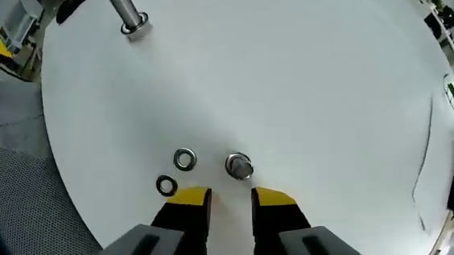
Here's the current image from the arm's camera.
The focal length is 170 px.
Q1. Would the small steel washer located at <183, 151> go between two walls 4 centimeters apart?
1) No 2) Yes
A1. 2

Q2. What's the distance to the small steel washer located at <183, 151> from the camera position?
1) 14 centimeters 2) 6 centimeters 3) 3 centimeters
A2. 1

